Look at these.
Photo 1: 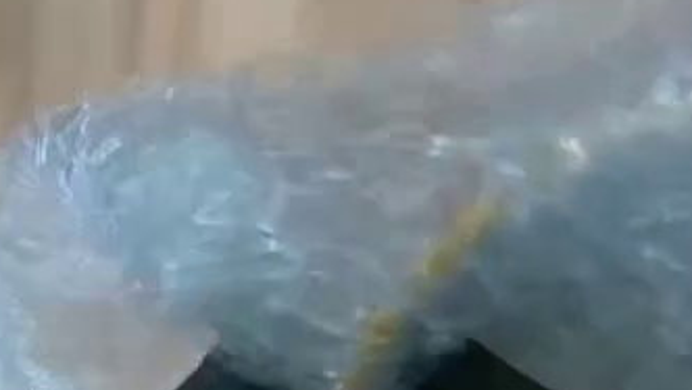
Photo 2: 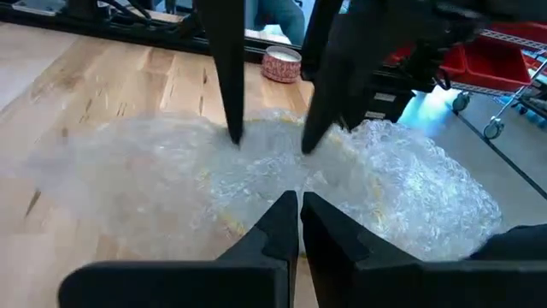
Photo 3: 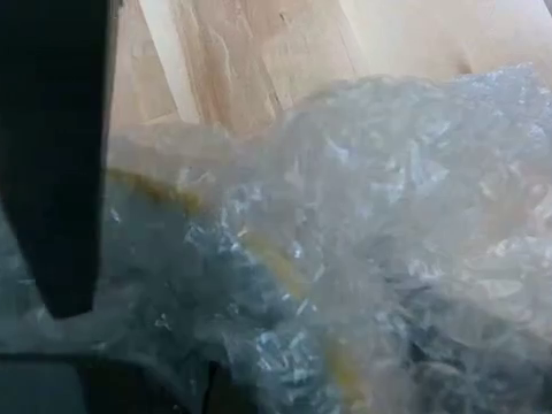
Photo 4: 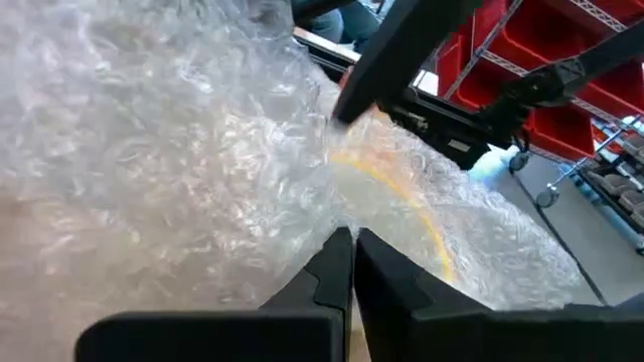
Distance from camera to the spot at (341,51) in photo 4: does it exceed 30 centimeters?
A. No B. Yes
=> B. Yes
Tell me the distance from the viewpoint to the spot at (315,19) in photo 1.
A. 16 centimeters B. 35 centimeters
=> A. 16 centimeters
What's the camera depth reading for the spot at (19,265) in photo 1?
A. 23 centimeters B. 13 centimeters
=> B. 13 centimeters
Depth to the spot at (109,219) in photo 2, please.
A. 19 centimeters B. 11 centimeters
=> A. 19 centimeters
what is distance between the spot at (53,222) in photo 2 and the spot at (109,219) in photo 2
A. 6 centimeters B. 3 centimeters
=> B. 3 centimeters
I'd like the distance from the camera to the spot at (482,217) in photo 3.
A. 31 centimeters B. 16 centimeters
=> B. 16 centimeters
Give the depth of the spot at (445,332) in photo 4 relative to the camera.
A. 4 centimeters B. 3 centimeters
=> A. 4 centimeters
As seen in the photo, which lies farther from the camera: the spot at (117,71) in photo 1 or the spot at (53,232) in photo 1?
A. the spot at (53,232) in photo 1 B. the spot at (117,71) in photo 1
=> B. the spot at (117,71) in photo 1
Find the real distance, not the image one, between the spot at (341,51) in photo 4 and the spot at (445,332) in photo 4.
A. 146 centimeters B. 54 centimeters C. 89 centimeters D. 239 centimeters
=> B. 54 centimeters
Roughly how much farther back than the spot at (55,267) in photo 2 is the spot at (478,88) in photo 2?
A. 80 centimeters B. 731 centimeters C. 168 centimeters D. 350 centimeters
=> C. 168 centimeters
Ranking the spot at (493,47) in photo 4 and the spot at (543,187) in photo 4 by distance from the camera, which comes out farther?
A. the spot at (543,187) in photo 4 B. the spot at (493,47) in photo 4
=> A. the spot at (543,187) in photo 4
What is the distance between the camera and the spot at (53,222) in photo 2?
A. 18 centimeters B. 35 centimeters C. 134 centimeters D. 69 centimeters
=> A. 18 centimeters
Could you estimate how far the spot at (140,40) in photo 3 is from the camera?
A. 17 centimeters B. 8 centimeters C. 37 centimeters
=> A. 17 centimeters
